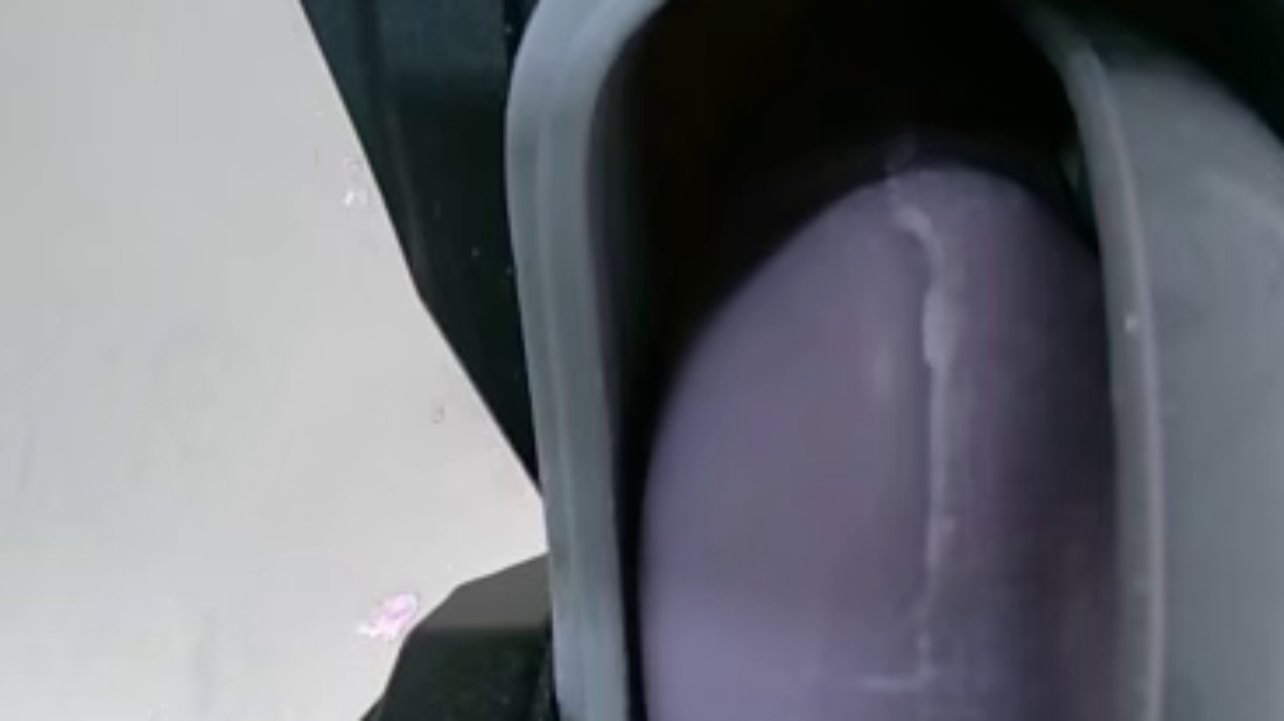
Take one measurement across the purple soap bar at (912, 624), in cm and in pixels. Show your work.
Physical span ≈ 2.1 cm
Edge pixels: (642, 624), (1110, 624)
Span in pixels = 1110 - 642 = 468 px
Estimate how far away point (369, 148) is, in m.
0.066
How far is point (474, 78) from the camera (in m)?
0.064
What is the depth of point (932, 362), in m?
0.054
